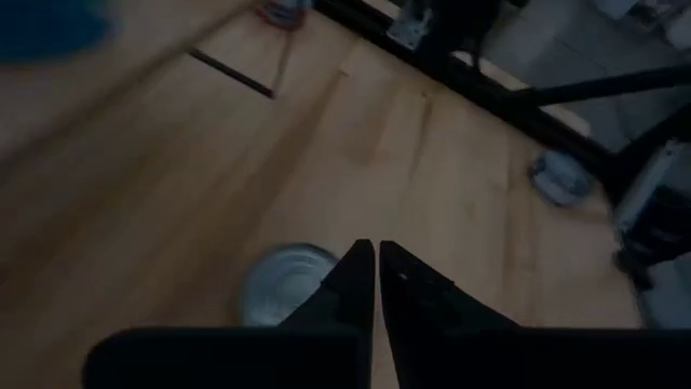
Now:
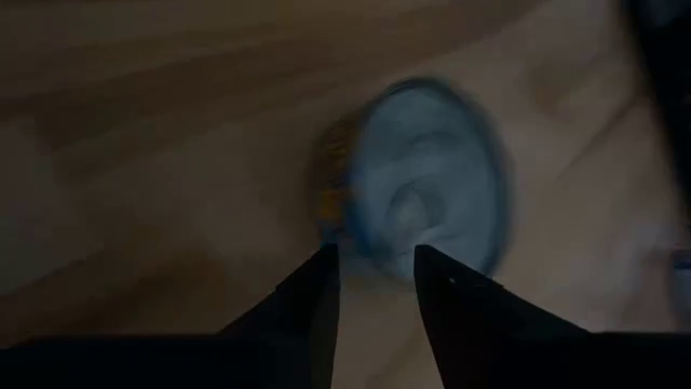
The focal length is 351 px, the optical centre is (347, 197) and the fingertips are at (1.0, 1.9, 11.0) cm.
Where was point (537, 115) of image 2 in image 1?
[364, 170]
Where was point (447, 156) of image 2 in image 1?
[297, 275]
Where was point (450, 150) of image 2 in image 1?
[299, 273]
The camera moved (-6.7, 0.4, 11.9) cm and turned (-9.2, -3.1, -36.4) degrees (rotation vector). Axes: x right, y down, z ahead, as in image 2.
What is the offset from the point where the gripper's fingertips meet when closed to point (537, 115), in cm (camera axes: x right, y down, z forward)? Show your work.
Same point in image 1: (364, 170)
Lens distortion: small
Corrected for the turn = (364, 170) rotated by (9.2, 3.1, 36.4) degrees = (413, 138)
Parallax in x = 413 − 537 = -124 px
Pixels from centre = 413 − 347 = 66 px
Depth = (focal length × move right − pixels from centre × move ahead) ÷ parallax = (351 × (-6.7) − 66 × 11.9) ÷ (-124) = (-2351.7 − 785.4) ÷ (-124) = -3137.1 ÷ (-124) = 25.3 cm
Right of the camera = (x − centre x) × depth ÷ focal length = (537 − 347) × 25.3 ÷ 351 = 13.7 cm
Down from the camera = (y − centre y) × depth ÷ focal length = (115 − 197) × 25.3 ÷ 351 = -5.9 cm
Offset = (right, down, depth) − fingertips = (13.7, -5.9, 25.3) − (1.0, 1.9, 11.0) = (12.7, -7.8, 14.3) cm
Would closing now pinch that exact spot? no
